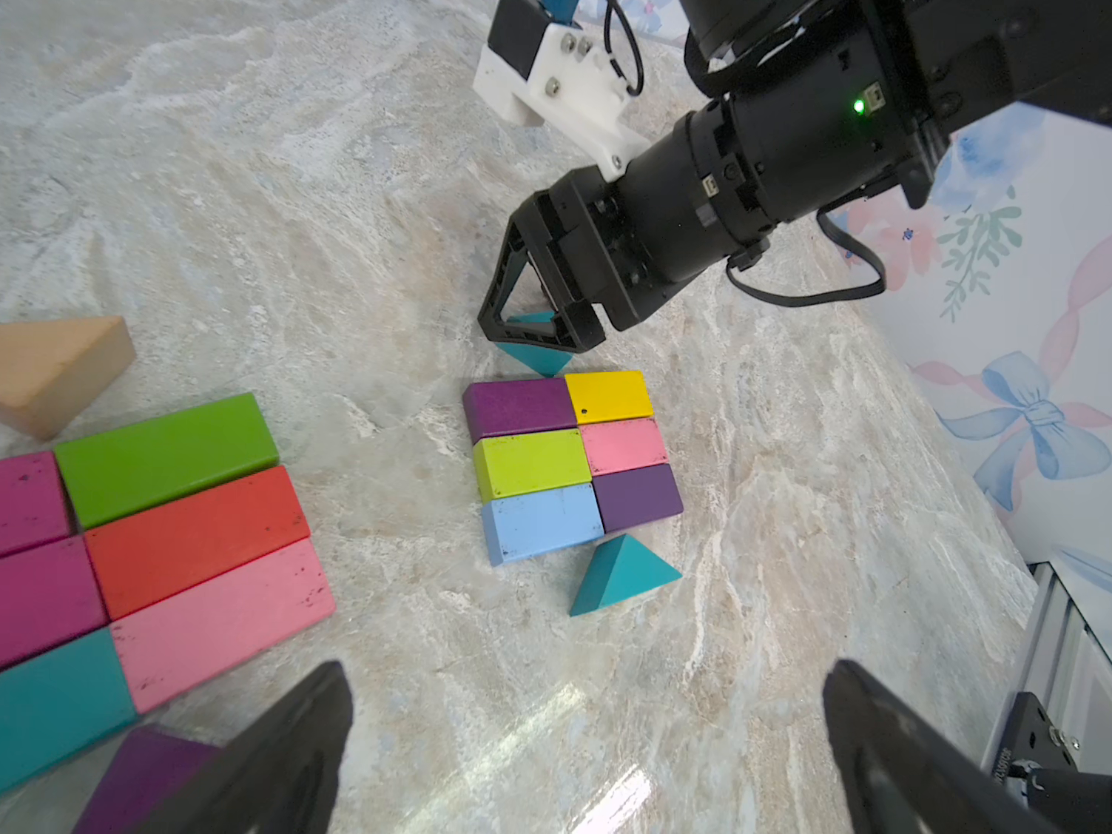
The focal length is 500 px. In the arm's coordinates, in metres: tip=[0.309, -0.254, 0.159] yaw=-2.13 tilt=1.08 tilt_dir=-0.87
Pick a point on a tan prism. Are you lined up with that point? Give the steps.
Tan prism: pixel (14, 368)
Going straight down, the gripper lands at: (414, 695)
Error right in the picture: about -0.148 m
Error up in the picture: about 0.084 m
Picture right, in the arm's axes = (cos(yaw), sin(yaw)) = (cos(-2.13), sin(-2.13)) = (-0.531, -0.848)
Picture up, in the arm's axes = (-sin(yaw), cos(yaw)) = (0.848, -0.531)
Move = error right * picture right + error up * picture up = -0.148 * (-0.531, -0.848) + 0.084 * (0.848, -0.531) = (0.150, 0.081) m
Goal = tip + move = (0.309, -0.254) + (0.150, 0.081) = (0.459, -0.173) m
Length of the move = sqrt(0.150^2 + 0.081^2) = 0.170 m
Lined up (within 0.02 m)? 0.170 >= 0.02, so no
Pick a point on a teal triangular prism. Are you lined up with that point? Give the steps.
Teal triangular prism: pixel (622, 573)
Going straight down, the gripper lands at: (414, 695)
Error right in the picture: about 0.086 m
Error up in the picture: about 0.051 m
Picture right, in the arm's axes = (cos(yaw), sin(yaw)) = (cos(-2.13), sin(-2.13)) = (-0.531, -0.848)
Picture up, in the arm's axes = (-sin(yaw), cos(yaw)) = (0.848, -0.531)
Move = error right * picture right + error up * picture up = 0.086 * (-0.531, -0.848) + 0.051 * (0.848, -0.531) = (-0.002, -0.100) m
Goal = tip + move = (0.309, -0.254) + (-0.002, -0.100) = (0.307, -0.354) m
Length of the move = sqrt((-0.002)^2 + (-0.100)^2) = 0.100 m
Lined up (within 0.02 m)? 0.100 >= 0.02, so no
